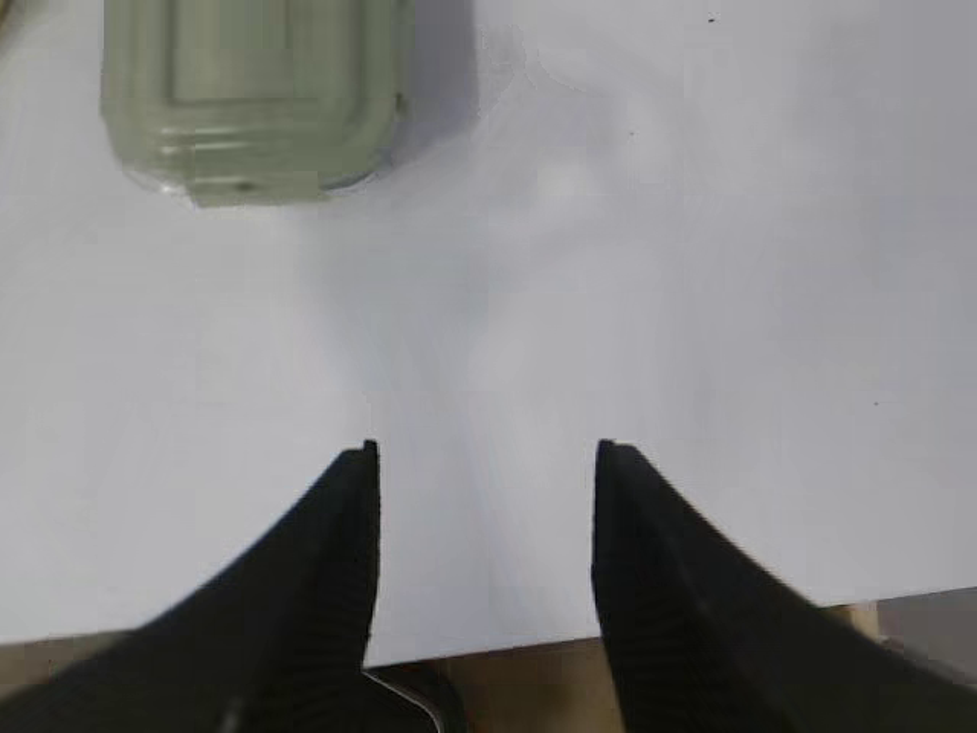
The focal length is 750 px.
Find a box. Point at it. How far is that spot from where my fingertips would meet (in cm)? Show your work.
Where the fingertips would meet: at (484, 495), depth ≈ 12.1 cm
Box: at (254, 90), depth ≈ 25.7 cm
Forward = object depth − fingertip depth = 25.7 − 12.1 = 13.6 cm
Right of the fingertips ≈ -8.0 cm
Down from the fingertips ≈ -11.0 cm
Straight-line distance = √(forward² + right² + down²) = √(13.6² + (-8.0)² + (-11.0)²) = 19.2 cm
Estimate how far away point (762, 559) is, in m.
0.298
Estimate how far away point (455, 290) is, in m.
0.312
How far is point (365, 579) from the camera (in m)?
0.106
